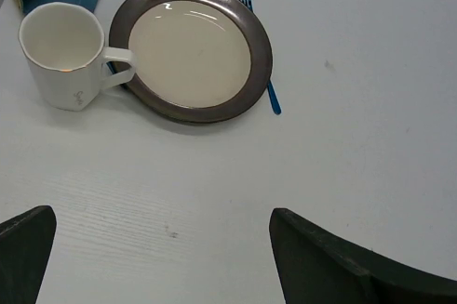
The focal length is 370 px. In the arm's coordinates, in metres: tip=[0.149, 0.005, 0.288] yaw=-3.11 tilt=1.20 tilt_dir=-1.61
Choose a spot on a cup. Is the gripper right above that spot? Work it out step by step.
Cup: at (60, 34)
Spot straight below the gripper: (126, 261)
Gap right in the picture: about -0.085 m
Gap up in the picture: about 0.226 m
Picture right, in the arm's axes = (cos(yaw), sin(yaw)) = (cos(-3.11), sin(-3.11)) = (-1.000, -0.032)
Picture up, in the arm's axes = (-sin(yaw), cos(yaw)) = (0.032, -1.000)
Move = gap right * picture right + gap up * picture up = -0.085 * (-1.000, -0.032) + 0.226 * (0.032, -1.000) = (0.092, -0.223) m
Goal = tip + move = (0.149, 0.005) + (0.092, -0.223) = (0.241, -0.218) m
Length of the move = sqrt(0.092^2 + (-0.223)^2) = 0.241 m
Lined up (within 0.02 m)? 0.241 >= 0.02, so no
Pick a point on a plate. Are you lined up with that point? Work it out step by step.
Plate: at (201, 46)
Spot straight below the gripper: (126, 261)
Gap right in the picture: about 0.091 m
Gap up in the picture: about 0.297 m
Picture right, in the arm's axes = (cos(yaw), sin(yaw)) = (cos(-3.11), sin(-3.11)) = (-1.000, -0.032)
Picture up, in the arm's axes = (-sin(yaw), cos(yaw)) = (0.032, -1.000)
Move = gap right * picture right + gap up * picture up = 0.091 * (-1.000, -0.032) + 0.297 * (0.032, -1.000) = (-0.081, -0.300) m
Goal = tip + move = (0.149, 0.005) + (-0.081, -0.300) = (0.068, -0.295) m
Length of the move = sqrt((-0.081)^2 + (-0.300)^2) = 0.311 m
Lined up (within 0.02 m)? 0.311 >= 0.02, so no
